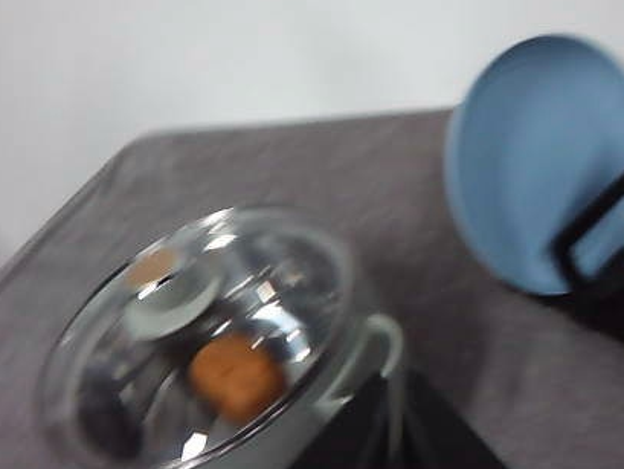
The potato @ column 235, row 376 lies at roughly 50.2 cm from the camera.
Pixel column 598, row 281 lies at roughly 51.7 cm from the camera.
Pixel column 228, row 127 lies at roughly 105.8 cm from the camera.
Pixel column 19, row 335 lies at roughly 85.1 cm from the camera.
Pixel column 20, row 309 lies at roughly 89.6 cm from the camera.
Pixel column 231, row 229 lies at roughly 56.7 cm from the camera.
